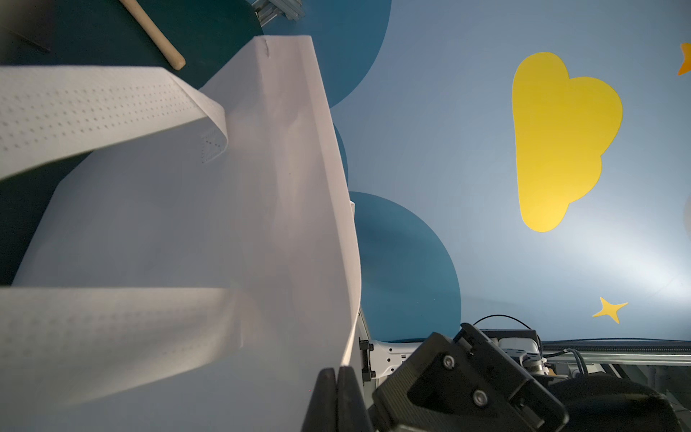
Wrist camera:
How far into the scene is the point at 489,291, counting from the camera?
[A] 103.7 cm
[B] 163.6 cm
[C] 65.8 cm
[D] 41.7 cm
C
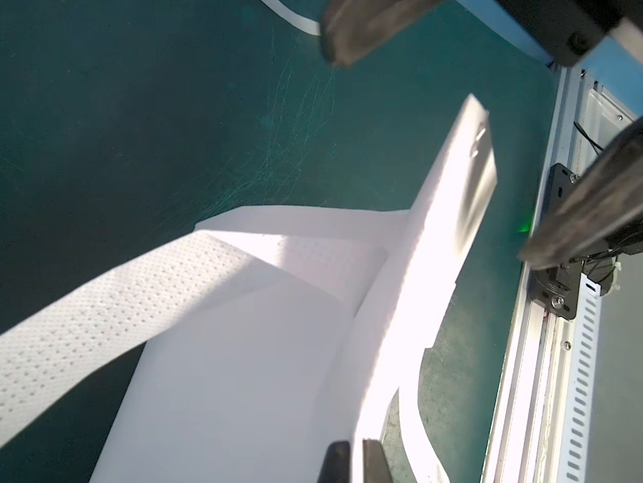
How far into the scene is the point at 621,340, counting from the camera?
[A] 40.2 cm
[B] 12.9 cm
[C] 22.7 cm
A
